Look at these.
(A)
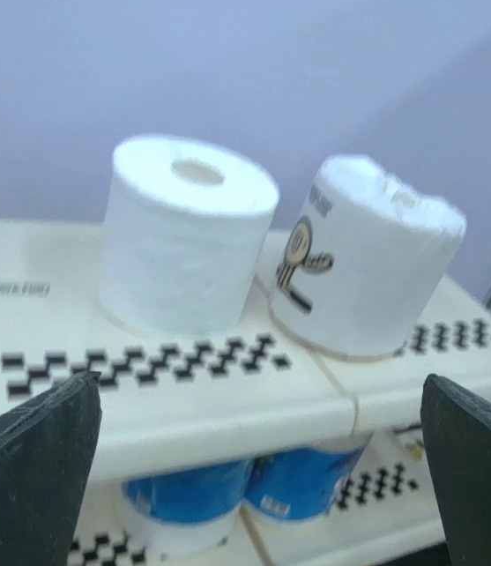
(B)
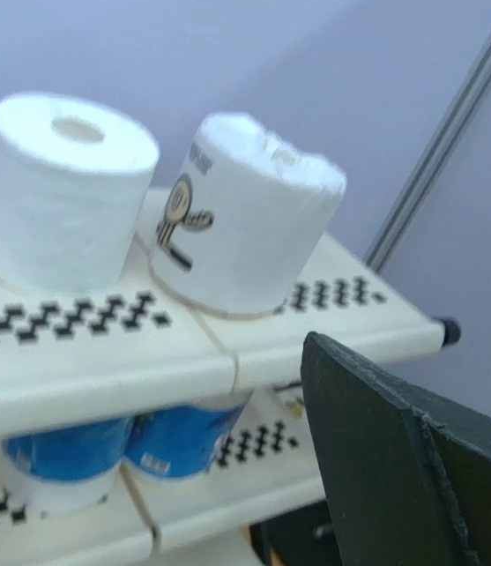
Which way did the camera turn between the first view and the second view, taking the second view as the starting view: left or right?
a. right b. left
b
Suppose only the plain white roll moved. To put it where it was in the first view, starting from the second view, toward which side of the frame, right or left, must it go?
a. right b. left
a
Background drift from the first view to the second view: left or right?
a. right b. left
b
